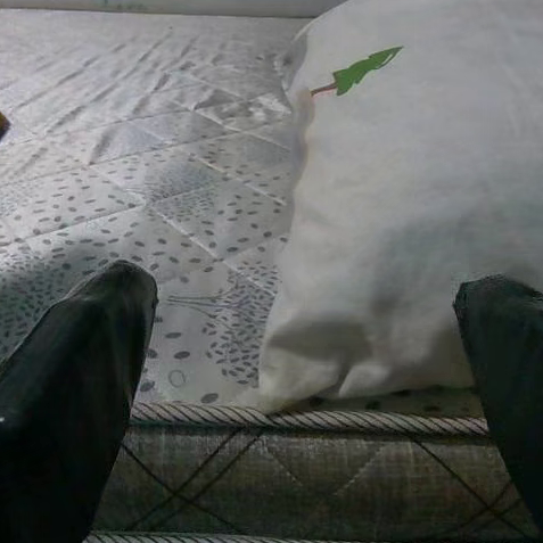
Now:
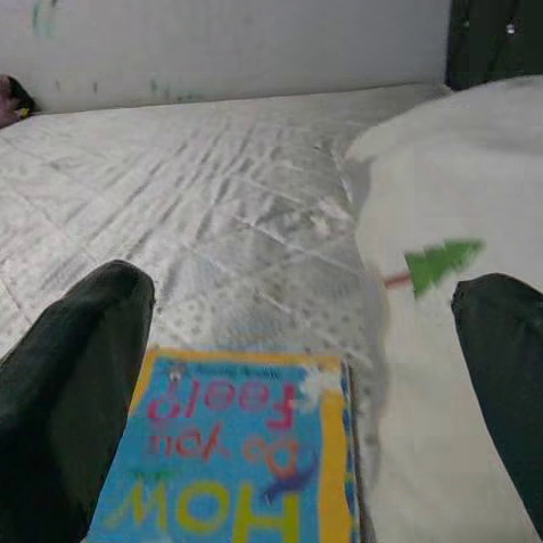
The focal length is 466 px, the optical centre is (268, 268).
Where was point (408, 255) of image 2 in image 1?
[335, 73]
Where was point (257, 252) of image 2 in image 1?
[194, 127]
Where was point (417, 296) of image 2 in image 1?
[339, 94]
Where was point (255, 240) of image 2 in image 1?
[193, 119]
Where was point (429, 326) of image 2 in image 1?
[348, 109]
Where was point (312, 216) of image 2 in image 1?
[251, 107]
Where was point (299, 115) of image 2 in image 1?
[245, 33]
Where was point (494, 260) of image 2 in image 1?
[409, 55]
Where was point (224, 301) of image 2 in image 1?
[159, 159]
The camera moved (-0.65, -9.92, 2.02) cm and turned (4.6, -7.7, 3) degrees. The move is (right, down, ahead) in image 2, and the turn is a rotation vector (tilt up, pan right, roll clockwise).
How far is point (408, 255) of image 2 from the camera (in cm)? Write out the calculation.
In image 1: (335, 73)
Lens distortion: small
With the camera's turn undone = (335, 73) rotated by (-4.6, 7.7, -3) degrees = (388, 106)
Parallax in y = 106 - 255 = -149 px
Pixels from centre = 106 - 268 = -162 px
Depth = (focal length × move down - pixels from centre × move ahead) / parallax = (466 × (-9.92) - (-162) × 2.02) / (-149) = (-4622.72 - (-327.24)) / (-149) = -4295.48 / (-149) = 28.8 cm
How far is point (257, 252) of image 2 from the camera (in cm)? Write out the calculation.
In image 1: (194, 127)
Lens distortion: small
With the camera's turn undone = (194, 127) rotated by (-4.6, 7.7, -3) degrees = (252, 171)
Parallax in y = 171 - 252 = -81 px
Pixels from centre = 171 - 268 = -97 px
Depth = (focal length × move down - pixels from centre × move ahead) / parallax = (466 × (-9.92) - (-97) × 2.02) / (-81) = (-4622.72 - (-195.94)) / (-81) = -4426.78 / (-81) = 54.7 cm
